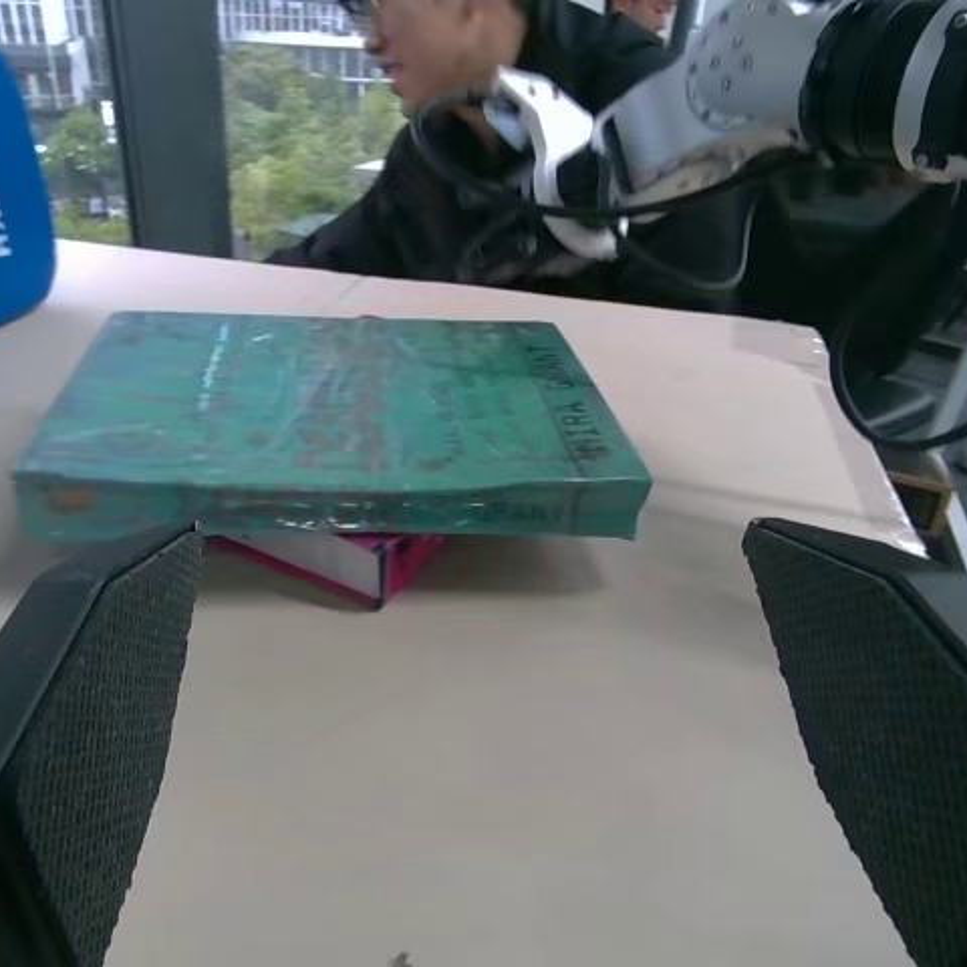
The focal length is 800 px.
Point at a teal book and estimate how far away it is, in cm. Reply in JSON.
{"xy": [238, 424], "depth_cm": 31.8}
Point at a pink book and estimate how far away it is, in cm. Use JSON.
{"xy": [365, 569], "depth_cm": 29.8}
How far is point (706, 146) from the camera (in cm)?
31.7
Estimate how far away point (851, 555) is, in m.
0.08
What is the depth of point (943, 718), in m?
0.07
